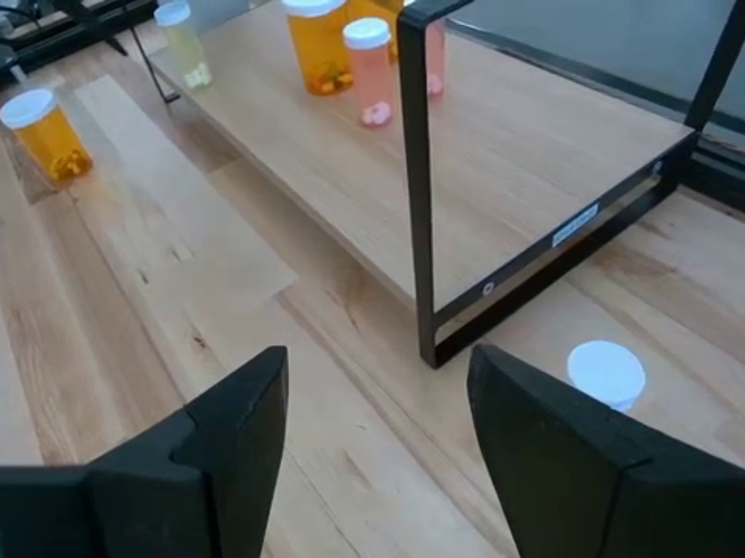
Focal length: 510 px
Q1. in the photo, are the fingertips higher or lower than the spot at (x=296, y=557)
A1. higher

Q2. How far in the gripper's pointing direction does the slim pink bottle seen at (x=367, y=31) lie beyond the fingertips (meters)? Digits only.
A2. 0.232

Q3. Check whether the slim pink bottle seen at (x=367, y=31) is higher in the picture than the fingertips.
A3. yes

